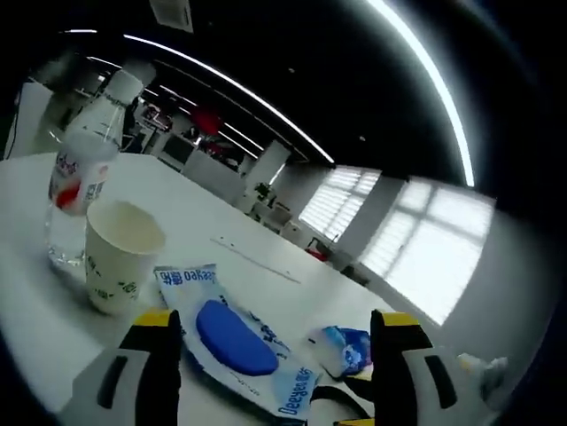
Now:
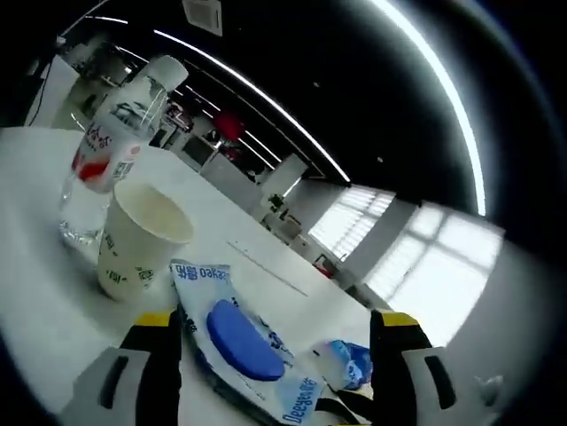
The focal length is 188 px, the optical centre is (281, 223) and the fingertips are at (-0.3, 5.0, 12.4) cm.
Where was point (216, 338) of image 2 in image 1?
[206, 339]
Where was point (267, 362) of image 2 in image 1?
[260, 357]
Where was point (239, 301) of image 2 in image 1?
[228, 298]
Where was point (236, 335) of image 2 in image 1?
[227, 334]
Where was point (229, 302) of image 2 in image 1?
[217, 301]
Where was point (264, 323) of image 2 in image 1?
[255, 317]
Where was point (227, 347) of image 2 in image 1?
[217, 346]
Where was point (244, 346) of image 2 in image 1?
[235, 343]
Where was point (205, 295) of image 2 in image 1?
[192, 297]
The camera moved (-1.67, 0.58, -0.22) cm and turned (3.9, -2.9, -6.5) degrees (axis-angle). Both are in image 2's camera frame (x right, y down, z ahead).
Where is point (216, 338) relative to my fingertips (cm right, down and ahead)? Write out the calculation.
Match in image 1: (206, 339)
Lens distortion: too large to triangulate
Depth ≈ 14.0 cm
Right of the camera ≈ -5.9 cm
Down from the camera ≈ 10.4 cm
Offset = (right, down, depth) - fingertips = (-5.9, 10.4, 14.0) - (-0.3, 5.0, 12.4) = (-5.6, 5.4, 1.6) cm
Between the fingers? no
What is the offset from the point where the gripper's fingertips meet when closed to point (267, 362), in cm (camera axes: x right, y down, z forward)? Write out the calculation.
Match in image 1: (260, 357)
Lens distortion: too large to triangulate
Depth ≈ 15.2 cm
Right of the camera ≈ -1.3 cm
Down from the camera ≈ 14.1 cm
Offset = (right, down, depth) - fingertips = (-1.3, 14.1, 15.2) - (-0.3, 5.0, 12.4) = (-1.0, 9.1, 2.8) cm
Between the fingers? no
